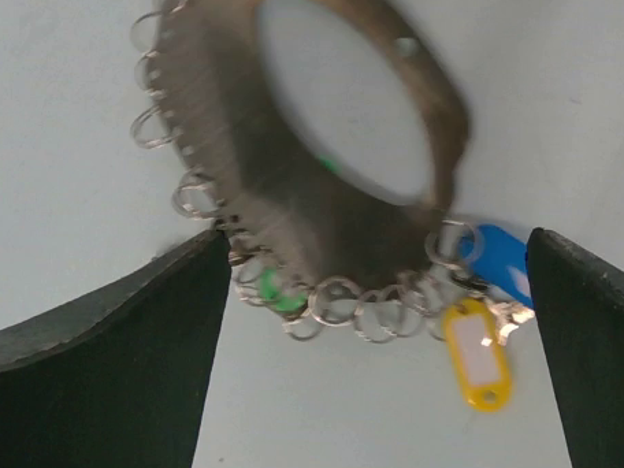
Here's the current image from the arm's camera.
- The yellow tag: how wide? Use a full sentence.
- From the image, the width of the yellow tag is estimated at 2.1 centimetres.
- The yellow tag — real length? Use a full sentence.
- Lengthwise, the yellow tag comes in at around 4.9 centimetres.
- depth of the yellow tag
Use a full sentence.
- Measured from the camera, the yellow tag is 25.6 centimetres away.
